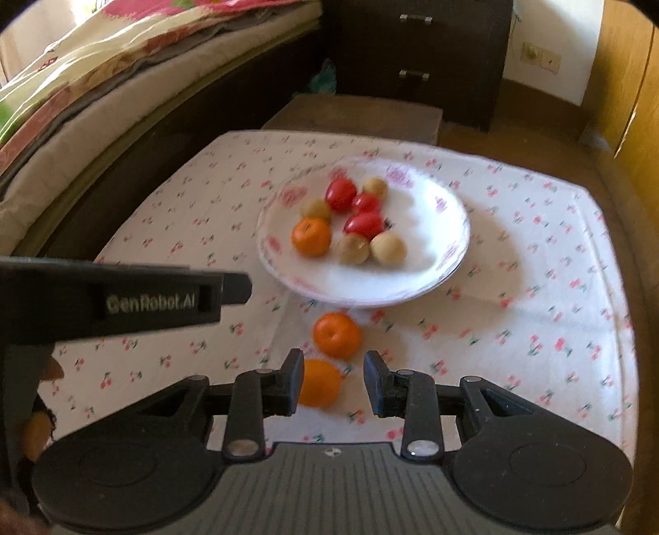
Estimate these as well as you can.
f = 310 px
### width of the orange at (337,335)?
Width-wise, the orange at (337,335) comes in at 3.5 cm.

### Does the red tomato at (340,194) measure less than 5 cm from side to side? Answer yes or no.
Yes

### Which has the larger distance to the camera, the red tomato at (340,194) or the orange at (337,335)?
Checking the red tomato at (340,194) against the orange at (337,335), the farther from the camera turns out to be the red tomato.

